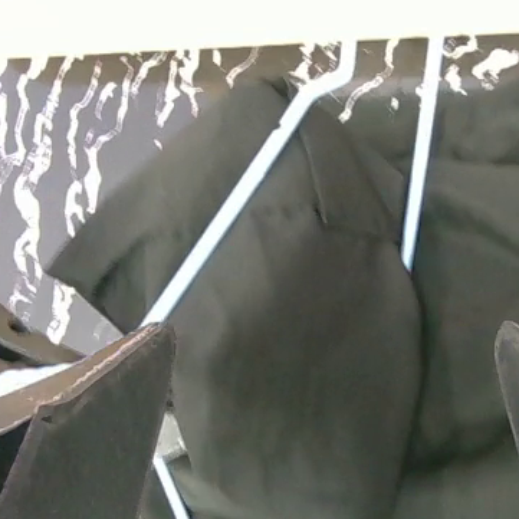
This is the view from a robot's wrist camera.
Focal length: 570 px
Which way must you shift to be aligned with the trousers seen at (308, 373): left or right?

left

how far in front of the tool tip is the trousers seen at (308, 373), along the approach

about 2.3 cm

